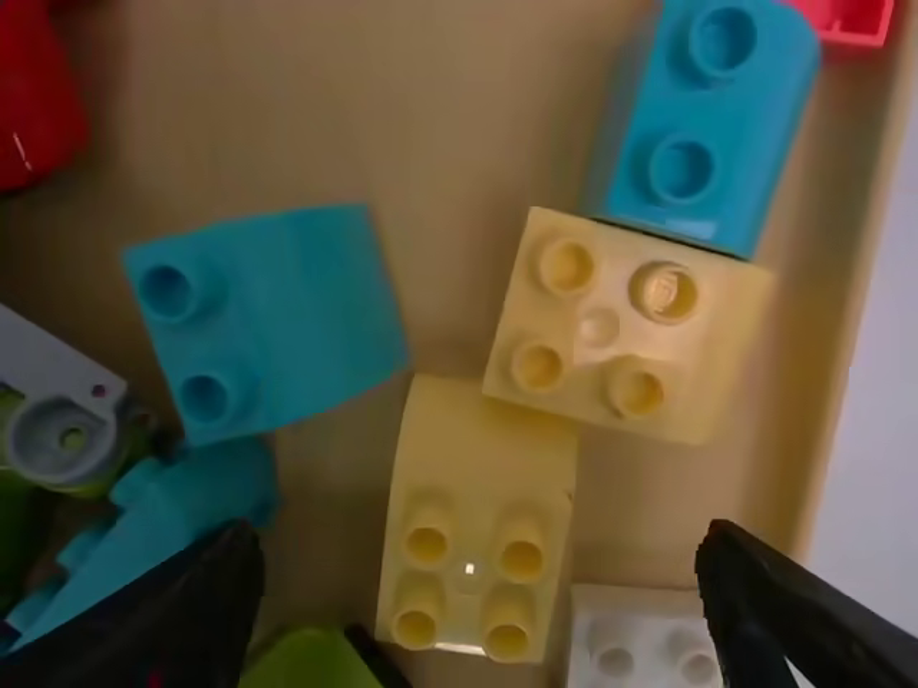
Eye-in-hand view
How far would my fingertips travel in a straight line to get to the curved pale yellow block at column 481, row 518? Report lengths in inches. 0.3 in
Would lining up on the white block at column 639, row 637 mean heading right? (Y/N) Y
What left-right and up-down translation of the end effector aligns it with the square pale yellow block at column 610, row 323, leaving depth alone? Report lengths in inches. right: 0.9 in; up: 1.4 in
Does the hand have to go higher or lower in its camera image to point at the white block at column 639, row 637? down
fingertips to the square pale yellow block at column 610, row 323, forward component along the gripper's pointing direction only? Report lengths in inches. 0.5 in
